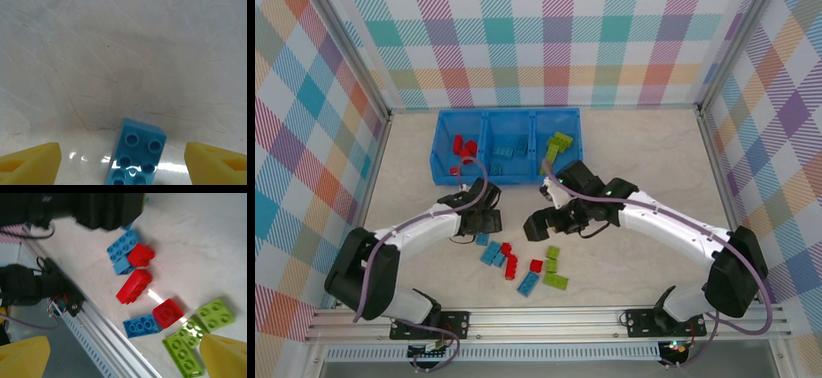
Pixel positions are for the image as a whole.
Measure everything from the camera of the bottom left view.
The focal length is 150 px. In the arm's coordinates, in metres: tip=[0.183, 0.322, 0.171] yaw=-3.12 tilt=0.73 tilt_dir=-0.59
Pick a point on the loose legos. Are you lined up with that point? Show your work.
Loose legos: at (134, 285)
Going straight down, the gripper lands at: (188, 303)
Error right in the image ≈ -0.073 m
Error up in the image ≈ 0.027 m
Image right, in the arm's axes = (cos(yaw), sin(yaw)) = (cos(-3.12), sin(-3.12)) = (-1.000, -0.022)
Image up, in the arm's axes = (-sin(yaw), cos(yaw)) = (0.022, -1.000)
Move = error right × image right + error up × image up = -0.073 × (-1.000, -0.022) + 0.027 × (0.022, -1.000) = (0.074, -0.025) m
New position = tip + move = (0.183, 0.322) + (0.074, -0.025) = (0.257, 0.297) m
Distance to move = √(0.074² + (-0.025)²) = 0.078 m
Lined up (within 0.02 m)? 0.078 ≥ 0.02, so no
